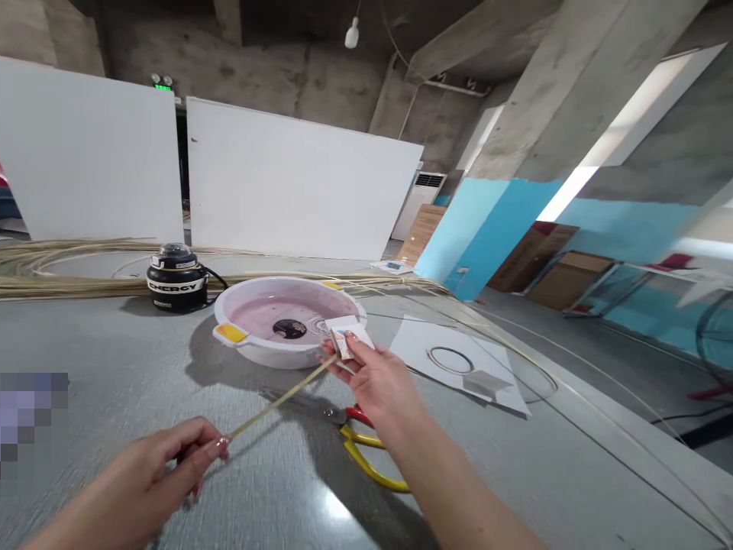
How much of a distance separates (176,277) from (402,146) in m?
0.95

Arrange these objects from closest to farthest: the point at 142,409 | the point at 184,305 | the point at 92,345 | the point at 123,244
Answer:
the point at 142,409 < the point at 92,345 < the point at 184,305 < the point at 123,244

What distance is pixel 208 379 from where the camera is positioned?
1.084 feet

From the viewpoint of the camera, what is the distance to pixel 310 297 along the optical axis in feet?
1.84

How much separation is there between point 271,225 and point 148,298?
1.801 ft

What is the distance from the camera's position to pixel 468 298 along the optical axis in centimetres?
342.7

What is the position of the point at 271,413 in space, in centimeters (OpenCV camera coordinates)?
(-13.1, 25.4, 31.4)

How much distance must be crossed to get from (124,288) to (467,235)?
2.71 meters

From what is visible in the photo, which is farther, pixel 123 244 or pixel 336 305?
pixel 123 244

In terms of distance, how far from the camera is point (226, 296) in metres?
0.40

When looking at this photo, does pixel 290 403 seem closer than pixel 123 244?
Yes

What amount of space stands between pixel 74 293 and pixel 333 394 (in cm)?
62.0

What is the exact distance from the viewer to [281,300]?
57.5 cm

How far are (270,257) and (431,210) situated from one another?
2.69 m

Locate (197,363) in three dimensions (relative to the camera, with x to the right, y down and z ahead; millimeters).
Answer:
(-282, 198, 350)

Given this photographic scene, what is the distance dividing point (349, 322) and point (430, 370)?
283 mm

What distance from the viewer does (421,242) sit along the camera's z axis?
3.28 m

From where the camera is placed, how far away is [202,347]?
1.261 feet

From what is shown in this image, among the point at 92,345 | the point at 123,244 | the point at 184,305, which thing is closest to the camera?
the point at 92,345

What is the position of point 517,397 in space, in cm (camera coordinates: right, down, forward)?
(26.0, 29.2, 51.6)

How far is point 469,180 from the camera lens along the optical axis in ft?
8.37

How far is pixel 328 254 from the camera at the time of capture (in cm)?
105.4
